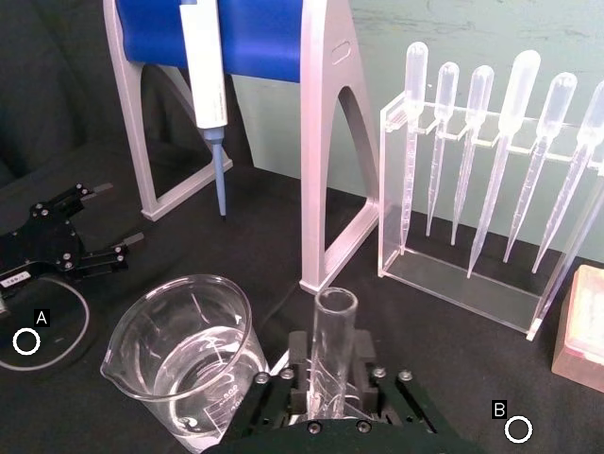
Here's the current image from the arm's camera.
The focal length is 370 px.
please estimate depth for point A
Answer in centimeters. 39.3 cm.
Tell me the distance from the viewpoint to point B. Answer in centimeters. 27.8 cm.
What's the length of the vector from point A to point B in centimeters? 47.2 cm.
